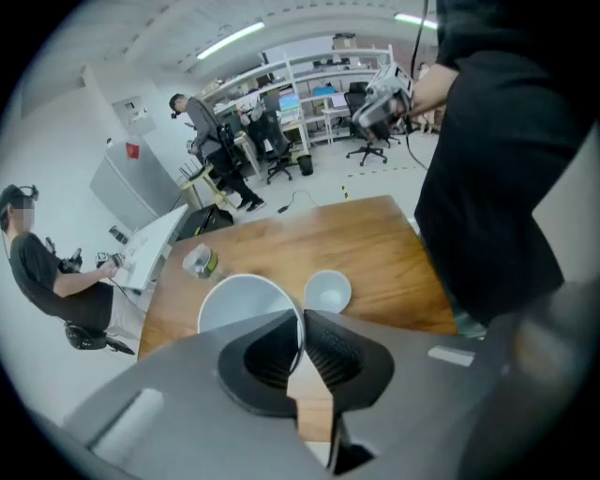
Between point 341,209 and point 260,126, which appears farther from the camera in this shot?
point 260,126

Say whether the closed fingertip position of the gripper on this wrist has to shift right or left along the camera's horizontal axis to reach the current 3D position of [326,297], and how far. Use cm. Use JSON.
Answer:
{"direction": "right", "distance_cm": 4.6}

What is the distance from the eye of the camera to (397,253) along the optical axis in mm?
314

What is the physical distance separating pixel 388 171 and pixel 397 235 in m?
1.93

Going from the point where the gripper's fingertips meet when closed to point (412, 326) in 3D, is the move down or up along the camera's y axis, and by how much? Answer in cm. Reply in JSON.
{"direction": "down", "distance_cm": 12.8}

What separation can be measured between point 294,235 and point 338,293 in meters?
0.22

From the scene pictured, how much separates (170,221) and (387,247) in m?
1.18

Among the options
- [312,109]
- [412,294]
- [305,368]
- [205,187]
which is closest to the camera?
[305,368]

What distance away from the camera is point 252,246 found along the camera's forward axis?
1.457 feet

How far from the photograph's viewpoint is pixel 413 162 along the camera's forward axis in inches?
66.93

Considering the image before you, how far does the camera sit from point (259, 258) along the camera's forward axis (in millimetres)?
409

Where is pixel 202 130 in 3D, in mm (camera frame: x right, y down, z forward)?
(-977, -1082, 1042)

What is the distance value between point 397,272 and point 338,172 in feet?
6.49

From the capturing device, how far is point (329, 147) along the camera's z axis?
8.308 feet

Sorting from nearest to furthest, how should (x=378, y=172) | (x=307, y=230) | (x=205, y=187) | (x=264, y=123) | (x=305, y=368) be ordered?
1. (x=305, y=368)
2. (x=307, y=230)
3. (x=264, y=123)
4. (x=378, y=172)
5. (x=205, y=187)

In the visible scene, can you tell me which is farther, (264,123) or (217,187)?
(217,187)

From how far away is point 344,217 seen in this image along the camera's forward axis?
0.42m

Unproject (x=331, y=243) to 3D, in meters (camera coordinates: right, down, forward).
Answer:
(0.087, 0.014, 0.381)

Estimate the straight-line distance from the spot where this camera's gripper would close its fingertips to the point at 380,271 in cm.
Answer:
26.6

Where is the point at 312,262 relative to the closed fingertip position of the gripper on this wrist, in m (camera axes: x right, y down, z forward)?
(0.026, 0.010, 0.250)

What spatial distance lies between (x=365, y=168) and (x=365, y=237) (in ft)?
6.45

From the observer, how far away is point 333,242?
0.38 metres

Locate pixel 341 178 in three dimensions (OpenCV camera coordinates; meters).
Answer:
(0.578, -0.820, 1.807)

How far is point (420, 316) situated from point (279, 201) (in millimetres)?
1825

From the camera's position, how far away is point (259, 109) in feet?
4.21

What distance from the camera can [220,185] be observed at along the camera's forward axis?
2563 mm

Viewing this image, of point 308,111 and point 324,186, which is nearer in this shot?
point 324,186
